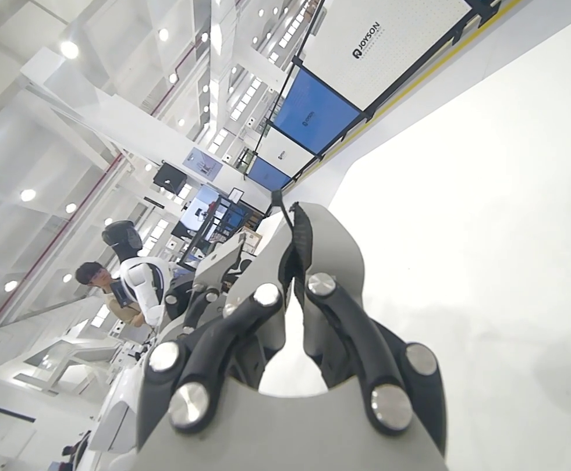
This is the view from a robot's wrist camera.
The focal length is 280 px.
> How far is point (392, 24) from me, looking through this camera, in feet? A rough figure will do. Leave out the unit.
7
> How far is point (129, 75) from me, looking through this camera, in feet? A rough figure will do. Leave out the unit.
15
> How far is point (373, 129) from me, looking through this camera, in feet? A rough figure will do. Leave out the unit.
9
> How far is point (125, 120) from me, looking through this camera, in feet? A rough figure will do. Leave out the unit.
14
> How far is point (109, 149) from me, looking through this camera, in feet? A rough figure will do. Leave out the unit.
17
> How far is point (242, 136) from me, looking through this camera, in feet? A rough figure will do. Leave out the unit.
20
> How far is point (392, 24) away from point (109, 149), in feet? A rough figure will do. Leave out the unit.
17
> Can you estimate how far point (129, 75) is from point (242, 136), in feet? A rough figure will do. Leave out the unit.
8
